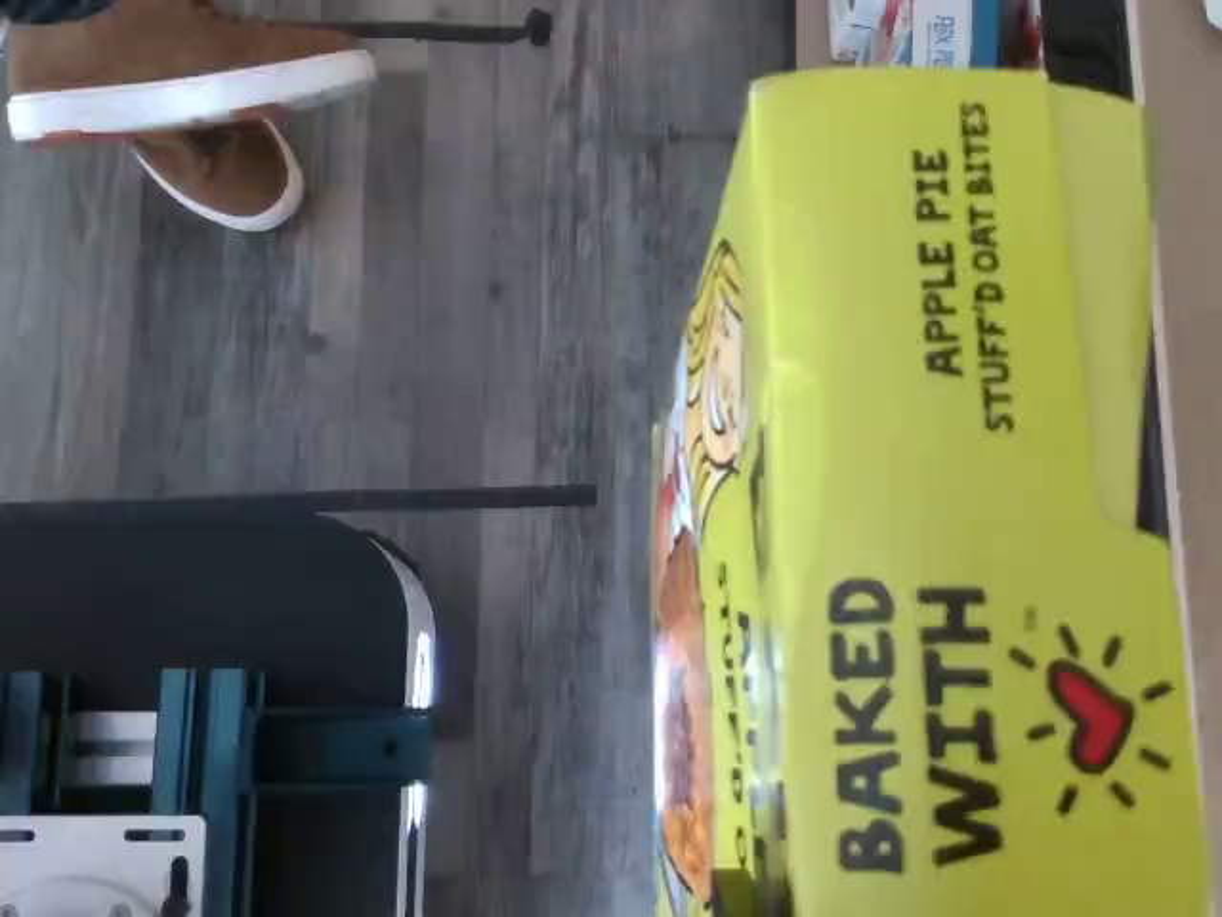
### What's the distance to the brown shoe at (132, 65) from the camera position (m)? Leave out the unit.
0.95

